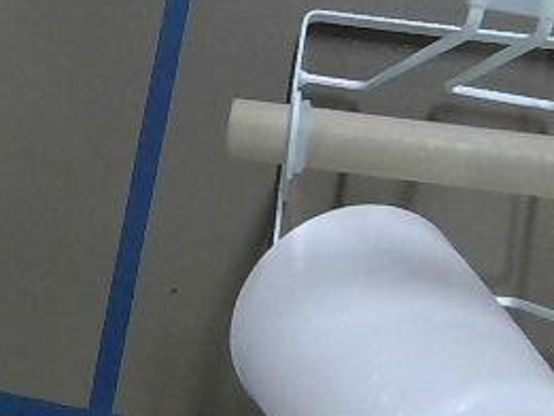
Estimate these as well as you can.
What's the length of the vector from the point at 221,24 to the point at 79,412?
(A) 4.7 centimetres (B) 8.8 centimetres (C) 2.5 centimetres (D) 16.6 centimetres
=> D
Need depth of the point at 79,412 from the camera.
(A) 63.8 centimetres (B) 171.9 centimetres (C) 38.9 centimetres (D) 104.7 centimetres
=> C
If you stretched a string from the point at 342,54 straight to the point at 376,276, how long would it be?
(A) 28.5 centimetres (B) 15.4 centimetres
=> B
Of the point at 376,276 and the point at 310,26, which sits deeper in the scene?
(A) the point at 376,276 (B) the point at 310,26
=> B
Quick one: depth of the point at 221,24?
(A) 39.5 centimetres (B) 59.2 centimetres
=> A
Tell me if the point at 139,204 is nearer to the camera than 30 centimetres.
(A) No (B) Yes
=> A
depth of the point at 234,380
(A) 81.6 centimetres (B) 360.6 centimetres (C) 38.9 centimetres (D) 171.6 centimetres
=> C
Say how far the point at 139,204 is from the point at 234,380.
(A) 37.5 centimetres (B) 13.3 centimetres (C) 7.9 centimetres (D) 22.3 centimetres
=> C
